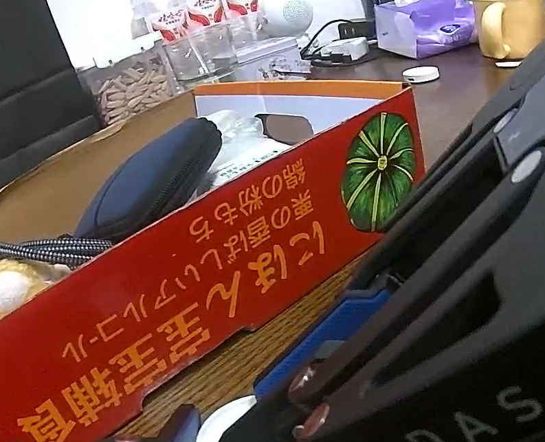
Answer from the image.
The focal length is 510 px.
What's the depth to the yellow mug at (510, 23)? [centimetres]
53.1cm
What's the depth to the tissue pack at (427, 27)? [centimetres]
64.6cm
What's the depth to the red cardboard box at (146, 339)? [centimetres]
18.7cm
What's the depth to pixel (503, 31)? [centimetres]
53.4cm
